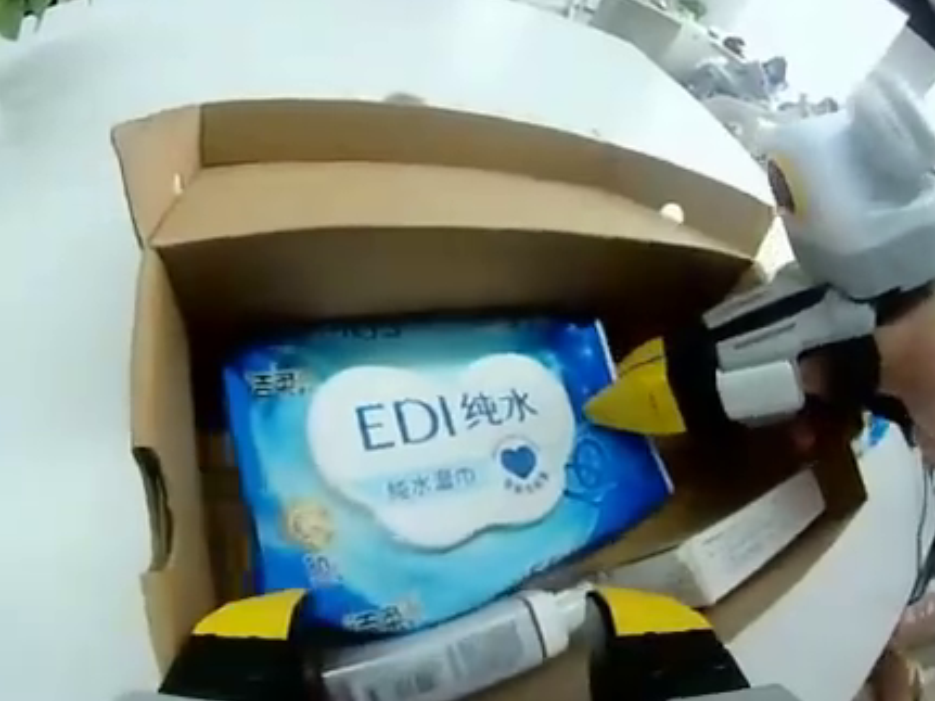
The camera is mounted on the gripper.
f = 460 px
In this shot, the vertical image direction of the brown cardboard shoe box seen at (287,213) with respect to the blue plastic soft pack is up.
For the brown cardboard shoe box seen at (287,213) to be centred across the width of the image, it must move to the right.
